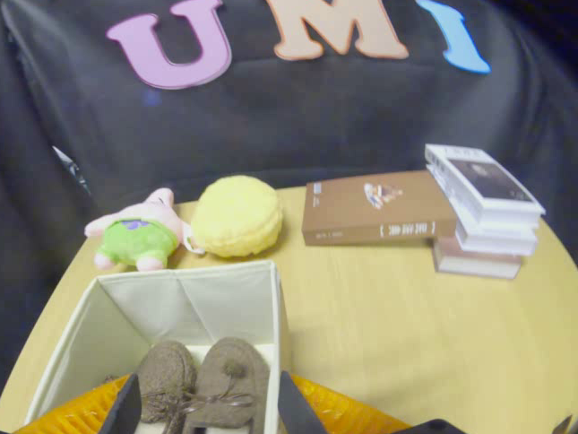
**Which is farther from the spot the photo was taken from, the spot at x=24, y=318 or the spot at x=294, y=101? Reply in plain English.**
The spot at x=294, y=101 lies farther out.

**Can you tell how far the spot at x=458, y=231 is from the camera? Reply in plain English.**
It's about 45.4cm away.

**Judging from the image, how far is the spot at x=280, y=117 from the spot at x=458, y=231? Reply in plain English.**
Best guess: 51.6cm.

**What's the depth to the spot at x=371, y=187? Reply in plain English.**
Approximately 57.3cm.

